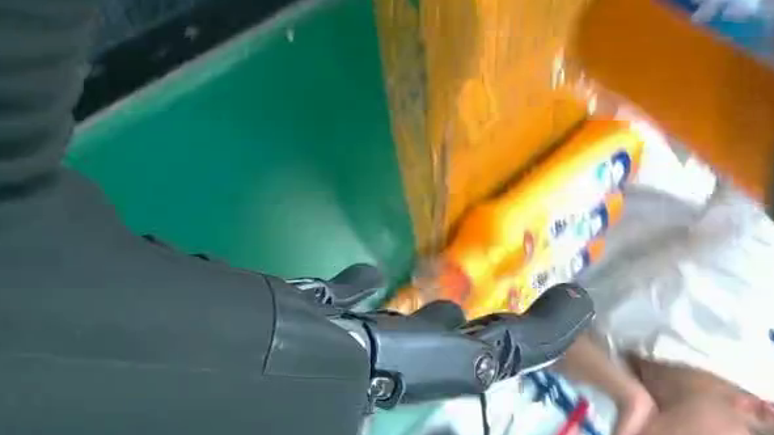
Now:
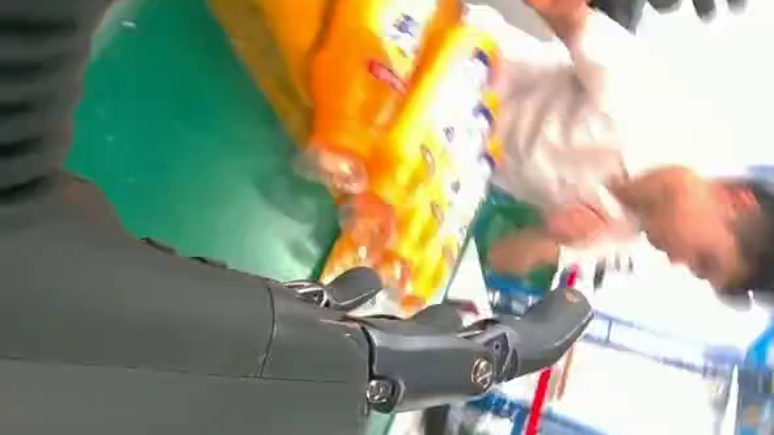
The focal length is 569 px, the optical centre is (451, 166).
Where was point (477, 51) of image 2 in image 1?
[620, 153]
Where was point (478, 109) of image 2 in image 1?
[598, 211]
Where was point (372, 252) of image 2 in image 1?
hidden
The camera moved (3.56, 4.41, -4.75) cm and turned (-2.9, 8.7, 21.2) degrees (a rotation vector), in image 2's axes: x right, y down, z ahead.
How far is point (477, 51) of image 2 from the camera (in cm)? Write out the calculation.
Same point in image 1: (620, 153)
Lens distortion: small
With the camera's turn undone = (620, 153) rotated by (2.9, -8.7, -21.2) degrees = (511, 82)
Parallax in x = 511 - 477 = 34 px
Pixels from centre = 511 - 451 = 60 px
Depth = (focal length × move right - pixels from centre × move ahead) / parallax = (569 × 3.56 - 60 × (-4.75)) / 34 = (2025.64 - (-285)) / 34 = 2310.64 / 34 = 68.0 cm
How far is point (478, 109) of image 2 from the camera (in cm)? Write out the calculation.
Same point in image 1: (598, 211)
Lens distortion: small
With the camera's turn undone = (598, 211) rotated by (2.9, -8.7, -21.2) degrees = (511, 143)
Parallax in y = 143 - 109 = 34 px
Pixels from centre = 143 - 166 = -23 px
Depth = (focal length × move down - pixels from centre × move ahead) / parallax = (569 × 4.41 - (-23) × (-4.75)) / 34 = (2509.29 - 109.25) / 34 = 2400.04 / 34 = 70.6 cm
